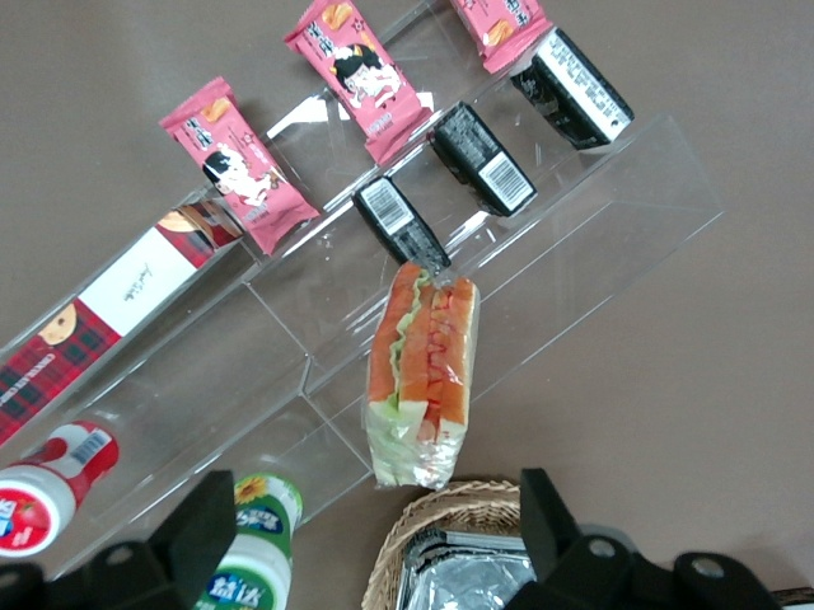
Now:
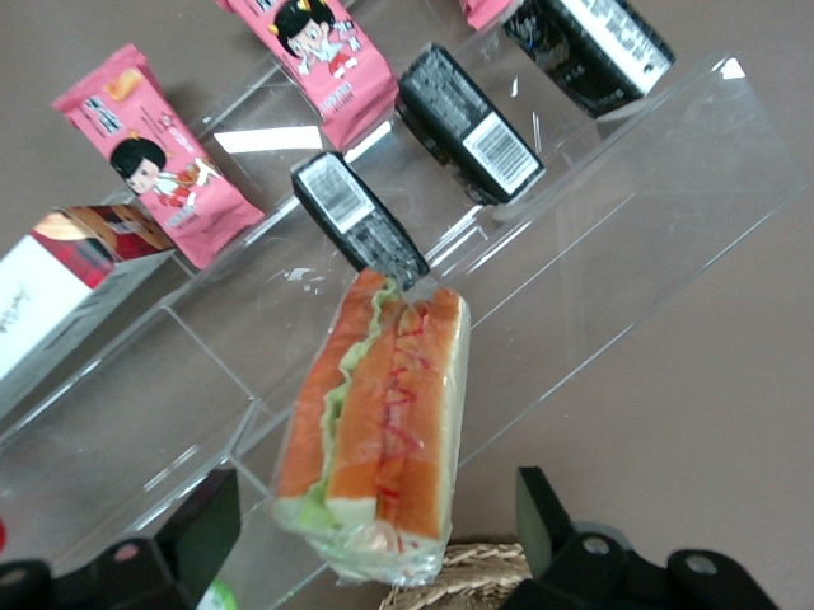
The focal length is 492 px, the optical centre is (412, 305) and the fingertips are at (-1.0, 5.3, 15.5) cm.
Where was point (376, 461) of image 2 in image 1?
[426, 383]
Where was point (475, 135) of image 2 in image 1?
[487, 167]
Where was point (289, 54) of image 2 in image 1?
[344, 89]
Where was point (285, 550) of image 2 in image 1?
[336, 462]
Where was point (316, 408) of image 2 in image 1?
[385, 353]
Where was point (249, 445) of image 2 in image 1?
[313, 387]
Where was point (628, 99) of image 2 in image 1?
[600, 143]
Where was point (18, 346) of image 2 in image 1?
[140, 310]
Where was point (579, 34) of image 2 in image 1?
[565, 97]
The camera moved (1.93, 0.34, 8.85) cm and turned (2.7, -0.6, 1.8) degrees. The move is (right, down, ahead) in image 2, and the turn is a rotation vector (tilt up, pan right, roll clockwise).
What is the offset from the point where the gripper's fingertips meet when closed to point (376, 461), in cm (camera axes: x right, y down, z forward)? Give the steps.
Match in image 1: (426, 383)
Lens distortion: small
With the camera's turn undone = (426, 383) rotated by (-2.7, 0.6, -1.8) degrees = (434, 406)
Disparity in x = 434 - 376 = 58 px
Pixels from centre = 434 - 412 = 22 px
Depth = (focal length * move right - pixels from centre * move ahead) / disparity = (492 * 1.93 - 22 * 8.85) / 58 = (949.56 - 194.7) / 58 = 754.86 / 58 = 13.0 cm
Right of the camera = (x - centre x) * depth / focal length = (376 - 412) * 13.0 / 492 = -1.0 cm
Down from the camera = (y - centre y) * depth / focal length = (461 - 305) * 13.0 / 492 = 4.1 cm
Offset = (right, down, depth) - fingertips = (-1.0, 4.1, 13.0) - (-1.0, 5.3, 15.5) = (0.0, -1.2, -2.5) cm
Between the fingers? maybe
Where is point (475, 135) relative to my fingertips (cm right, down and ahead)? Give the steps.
Match in image 1: (487, 167)
Lens distortion: small
With the camera's turn undone = (487, 167) rotated by (-2.7, 0.6, -1.8) degrees = (487, 189)
Disparity in y = 189 - 135 = 54 px
Pixels from centre = 189 - 305 = -116 px
Depth = (focal length * move down - pixels from centre * move ahead) / disparity = (492 * 0.34 - (-116) * 8.85) / 54 = (167.28 - (-1026.6)) / 54 = 1193.88 / 54 = 22.1 cm
Right of the camera = (x - centre x) * depth / focal length = (475 - 412) * 22.1 / 492 = 2.8 cm
Down from the camera = (y - centre y) * depth / focal length = (135 - 305) * 22.1 / 492 = -7.6 cm
Offset = (right, down, depth) - fingertips = (2.8, -7.6, 22.1) - (-1.0, 5.3, 15.5) = (3.8, -12.9, 6.6) cm
Between the fingers? no
